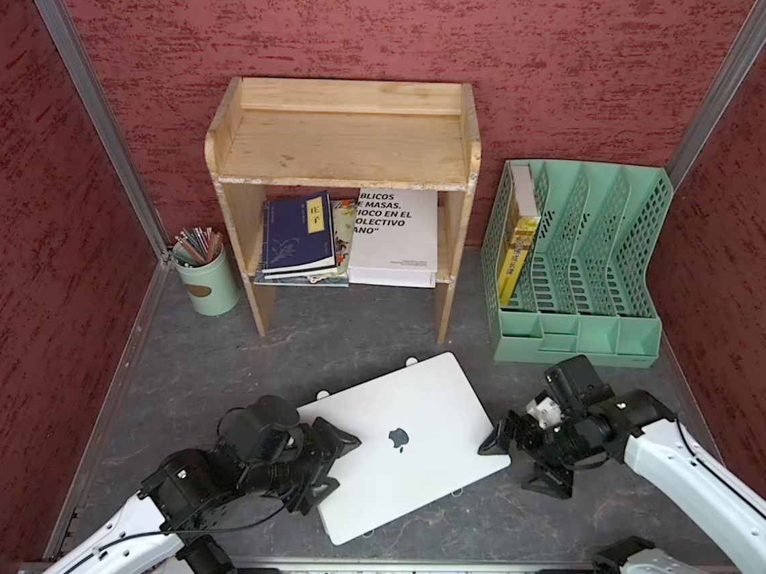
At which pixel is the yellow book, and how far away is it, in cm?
(509, 279), 104.8 cm
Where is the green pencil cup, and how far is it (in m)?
(217, 295), 1.066 m
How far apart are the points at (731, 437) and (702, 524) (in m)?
0.555
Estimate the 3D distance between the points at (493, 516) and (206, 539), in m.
0.463
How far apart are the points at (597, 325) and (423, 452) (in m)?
0.481
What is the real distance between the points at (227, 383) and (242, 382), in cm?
3.0
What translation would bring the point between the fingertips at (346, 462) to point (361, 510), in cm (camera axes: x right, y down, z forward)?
2.1, 7.2, 0.2
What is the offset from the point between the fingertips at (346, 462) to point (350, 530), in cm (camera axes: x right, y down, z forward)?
0.7, 9.6, -1.2
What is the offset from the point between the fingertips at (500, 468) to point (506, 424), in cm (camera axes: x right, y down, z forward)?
-0.4, -8.6, -5.5
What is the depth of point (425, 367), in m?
0.858
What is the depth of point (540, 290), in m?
1.154
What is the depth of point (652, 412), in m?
0.574
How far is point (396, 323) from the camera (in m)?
1.093
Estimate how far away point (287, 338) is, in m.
1.064
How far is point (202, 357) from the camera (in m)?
1.034
